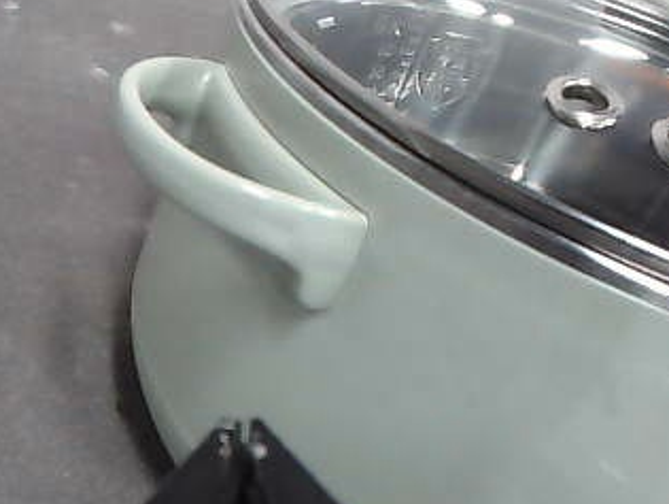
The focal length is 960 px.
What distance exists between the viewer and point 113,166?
1.415 ft

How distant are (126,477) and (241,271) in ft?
0.287

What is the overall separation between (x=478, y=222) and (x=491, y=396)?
1.48 inches

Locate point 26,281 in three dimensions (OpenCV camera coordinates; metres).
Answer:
(-0.113, 0.011, 0.345)

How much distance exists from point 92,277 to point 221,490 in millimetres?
265

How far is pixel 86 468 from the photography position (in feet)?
0.935

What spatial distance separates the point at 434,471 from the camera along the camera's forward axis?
216 millimetres

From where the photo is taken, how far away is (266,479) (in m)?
0.109

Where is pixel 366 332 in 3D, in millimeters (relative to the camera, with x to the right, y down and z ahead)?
(7, 18, 217)

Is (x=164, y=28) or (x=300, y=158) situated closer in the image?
(x=300, y=158)

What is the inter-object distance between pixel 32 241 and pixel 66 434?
102mm

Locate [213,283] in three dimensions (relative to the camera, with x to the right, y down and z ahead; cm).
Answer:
(-3.2, 0.8, 25.2)

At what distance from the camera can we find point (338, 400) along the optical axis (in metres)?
0.225

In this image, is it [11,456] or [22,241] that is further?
[22,241]

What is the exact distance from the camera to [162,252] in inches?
11.14

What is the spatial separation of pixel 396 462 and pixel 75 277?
0.180 meters

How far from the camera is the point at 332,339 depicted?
22.2 cm

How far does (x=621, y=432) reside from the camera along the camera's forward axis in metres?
0.200

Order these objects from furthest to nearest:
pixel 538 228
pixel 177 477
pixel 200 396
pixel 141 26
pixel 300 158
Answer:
pixel 141 26 > pixel 200 396 > pixel 300 158 > pixel 538 228 > pixel 177 477

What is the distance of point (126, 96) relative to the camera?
0.730ft

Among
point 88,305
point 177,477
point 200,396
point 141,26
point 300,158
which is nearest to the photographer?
point 177,477

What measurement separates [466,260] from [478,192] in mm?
14

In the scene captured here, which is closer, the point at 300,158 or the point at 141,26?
the point at 300,158
